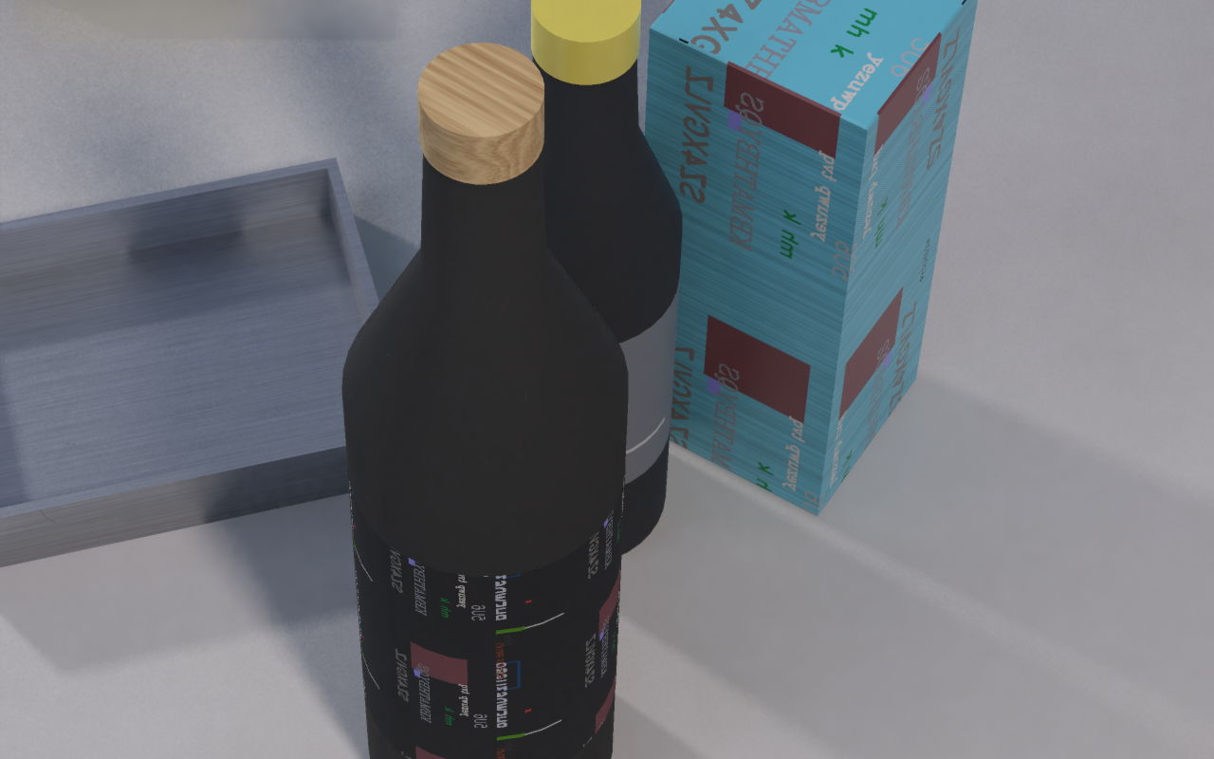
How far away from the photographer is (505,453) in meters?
0.823

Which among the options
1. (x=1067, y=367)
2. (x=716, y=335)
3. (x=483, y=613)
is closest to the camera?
(x=483, y=613)

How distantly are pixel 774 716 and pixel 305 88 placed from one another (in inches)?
12.08

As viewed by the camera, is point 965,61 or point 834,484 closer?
point 965,61

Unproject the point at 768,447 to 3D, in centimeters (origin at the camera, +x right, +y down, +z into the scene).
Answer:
(5.2, 2.2, 104.1)

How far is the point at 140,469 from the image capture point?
41.58 inches

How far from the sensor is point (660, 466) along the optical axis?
40.37 inches

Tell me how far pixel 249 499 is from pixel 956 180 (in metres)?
0.282

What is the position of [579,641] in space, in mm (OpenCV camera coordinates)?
(-8, 74, 903)

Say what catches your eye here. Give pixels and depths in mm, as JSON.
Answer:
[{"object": "box", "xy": [802, 220], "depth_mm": 946}]

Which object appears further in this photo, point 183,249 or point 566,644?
point 183,249

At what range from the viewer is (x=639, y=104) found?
1161 mm

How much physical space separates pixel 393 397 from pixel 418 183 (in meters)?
0.320

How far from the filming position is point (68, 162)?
3.736 feet

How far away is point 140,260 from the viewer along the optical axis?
43.66 inches

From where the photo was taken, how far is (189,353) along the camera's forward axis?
3.560 ft

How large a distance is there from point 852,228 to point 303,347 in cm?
23.3

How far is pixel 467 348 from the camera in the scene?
0.807 m
